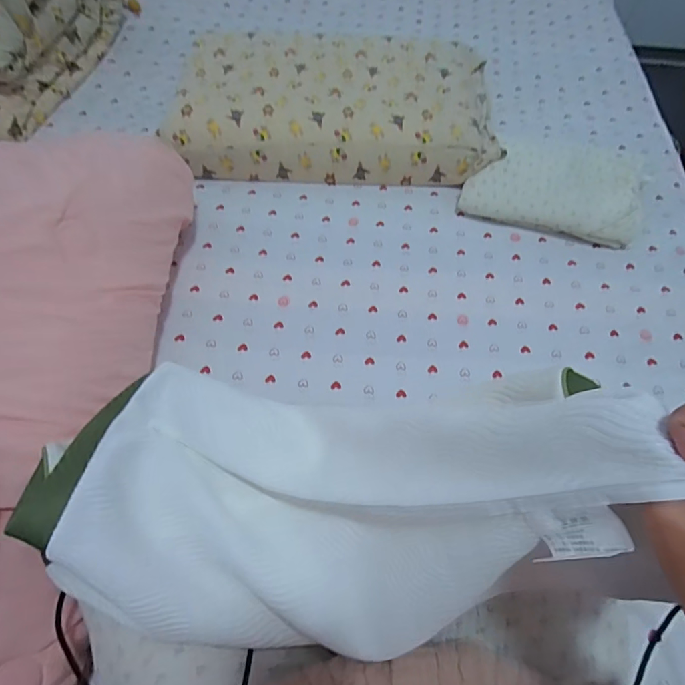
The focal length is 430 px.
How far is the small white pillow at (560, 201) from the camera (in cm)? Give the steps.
Edge pixels: (466, 180), (642, 219)
True size ≈ 33.3 cm
Apparent size = √((642 − 466)² + (219 − 180)²) = 180 px
Distance from the camera = focal length × true size ÷ apparent size = 430 × 33.3 ÷ 180 = 79.5 cm
